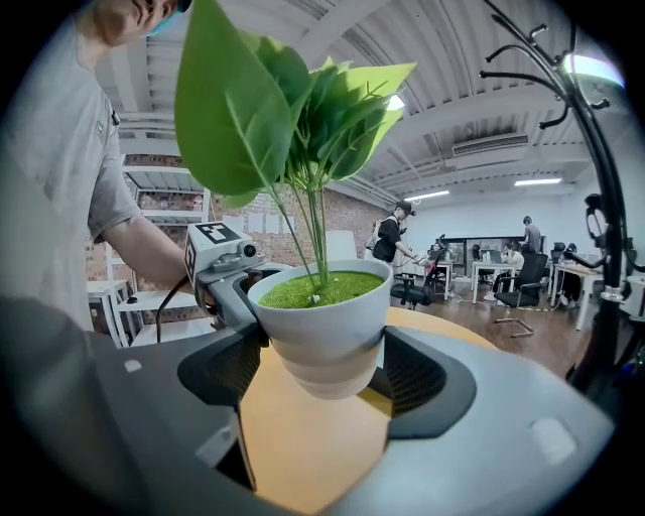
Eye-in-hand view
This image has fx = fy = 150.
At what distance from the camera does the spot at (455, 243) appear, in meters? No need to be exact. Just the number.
3.9

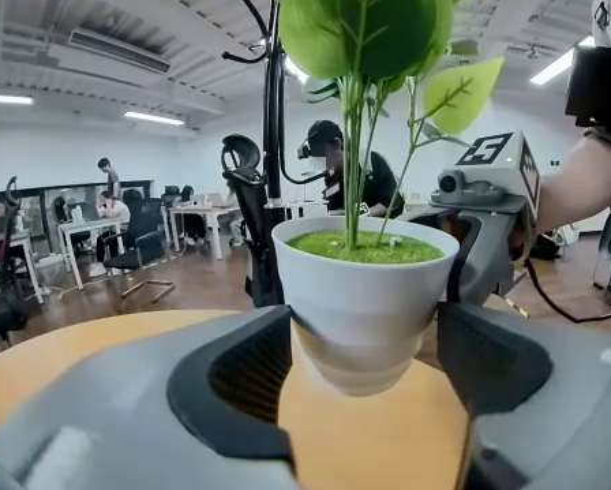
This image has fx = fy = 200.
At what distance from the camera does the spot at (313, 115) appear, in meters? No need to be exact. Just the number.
3.4

